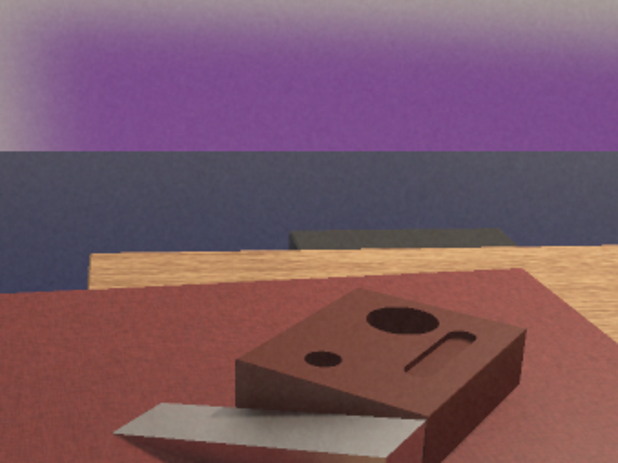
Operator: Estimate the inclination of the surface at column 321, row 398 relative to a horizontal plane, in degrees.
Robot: Around 90 degrees.
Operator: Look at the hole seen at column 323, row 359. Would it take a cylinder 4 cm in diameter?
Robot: Nope.
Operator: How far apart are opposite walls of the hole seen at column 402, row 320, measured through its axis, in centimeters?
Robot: Around 5 cm.
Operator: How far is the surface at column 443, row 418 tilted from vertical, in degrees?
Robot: Around 1 degree.
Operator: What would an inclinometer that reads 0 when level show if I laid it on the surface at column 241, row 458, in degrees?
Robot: Around 90 degrees.
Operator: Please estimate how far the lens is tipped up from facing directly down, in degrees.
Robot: Around 72 degrees.
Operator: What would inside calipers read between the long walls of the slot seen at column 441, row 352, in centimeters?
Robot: Around 2 cm.
